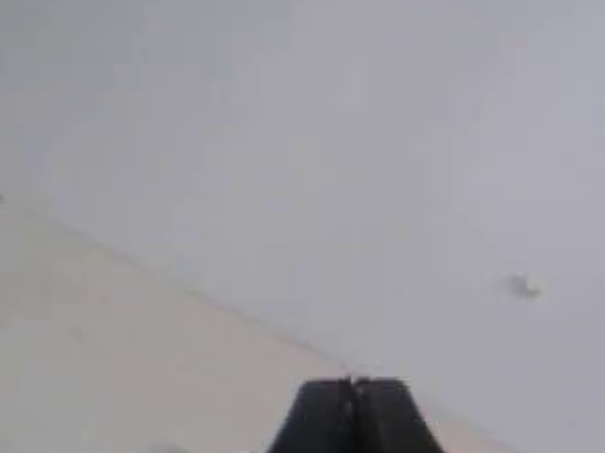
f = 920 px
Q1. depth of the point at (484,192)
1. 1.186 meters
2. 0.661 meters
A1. 2

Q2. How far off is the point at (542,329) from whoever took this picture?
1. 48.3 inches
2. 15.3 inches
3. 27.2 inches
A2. 3

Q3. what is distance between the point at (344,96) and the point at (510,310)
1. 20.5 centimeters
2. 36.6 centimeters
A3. 1

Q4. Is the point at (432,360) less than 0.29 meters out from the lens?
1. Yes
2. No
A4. 2

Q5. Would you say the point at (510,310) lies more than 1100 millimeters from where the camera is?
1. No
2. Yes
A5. 1

